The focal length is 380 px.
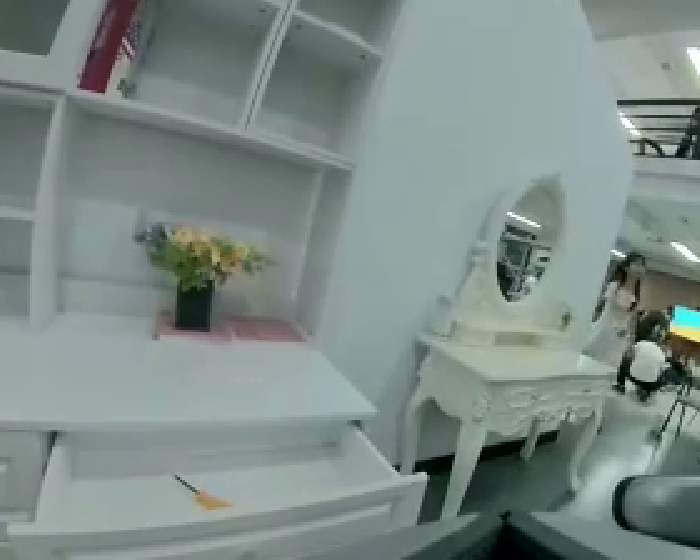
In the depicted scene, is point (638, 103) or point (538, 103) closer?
point (538, 103)

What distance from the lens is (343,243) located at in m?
1.102

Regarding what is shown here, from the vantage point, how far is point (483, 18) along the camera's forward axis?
136.1 centimetres

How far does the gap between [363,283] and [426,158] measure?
52.3 cm

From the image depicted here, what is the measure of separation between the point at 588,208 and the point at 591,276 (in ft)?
1.475

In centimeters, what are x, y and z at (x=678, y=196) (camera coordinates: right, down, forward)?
(354.1, -112.7, 315.6)

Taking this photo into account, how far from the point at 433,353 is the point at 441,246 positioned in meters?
0.443

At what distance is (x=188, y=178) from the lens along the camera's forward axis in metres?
1.142

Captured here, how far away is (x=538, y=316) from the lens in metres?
1.809

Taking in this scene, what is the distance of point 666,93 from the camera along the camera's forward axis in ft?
12.521

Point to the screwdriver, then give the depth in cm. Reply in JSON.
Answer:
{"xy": [201, 498], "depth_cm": 63.2}

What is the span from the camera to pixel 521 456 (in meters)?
2.027

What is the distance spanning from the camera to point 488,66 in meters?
1.425

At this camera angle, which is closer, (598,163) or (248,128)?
(248,128)

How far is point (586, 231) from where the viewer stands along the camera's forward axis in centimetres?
192.2

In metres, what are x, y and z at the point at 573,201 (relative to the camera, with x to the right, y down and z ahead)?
(1.167, -0.473, 1.800)

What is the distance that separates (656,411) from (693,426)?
0.624 metres
